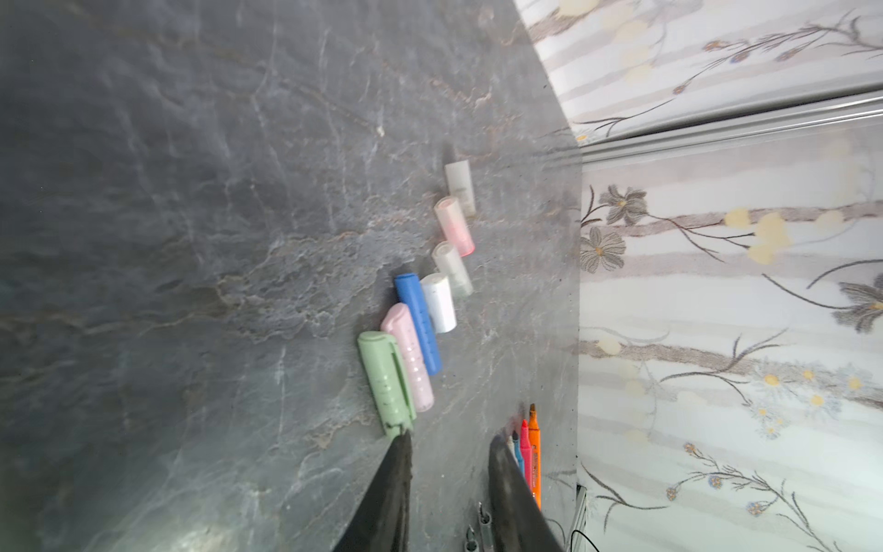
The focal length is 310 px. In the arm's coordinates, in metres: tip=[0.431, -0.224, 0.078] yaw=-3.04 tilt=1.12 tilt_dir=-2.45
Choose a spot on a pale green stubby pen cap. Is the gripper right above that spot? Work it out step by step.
Pale green stubby pen cap: pixel (385, 382)
Going straight down, the gripper lands at: (321, 410)
Error right in the image ≈ 0.026 m
Error up in the image ≈ 0.006 m
Image right, in the arm's axes = (cos(yaw), sin(yaw)) = (cos(-3.04), sin(-3.04)) = (-0.995, -0.101)
Image up, in the arm's axes = (-sin(yaw), cos(yaw)) = (0.101, -0.995)
Move = error right · image right + error up · image up = 0.026 · (-0.995, -0.101) + 0.006 · (0.101, -0.995) = (-0.025, -0.009) m
New position = tip + move = (0.431, -0.224) + (-0.025, -0.009) = (0.406, -0.233) m
Distance to move = √((-0.025)² + (-0.009)²) = 0.027 m
Lined up (within 0.02 m)? 0.027 ≥ 0.02, so no
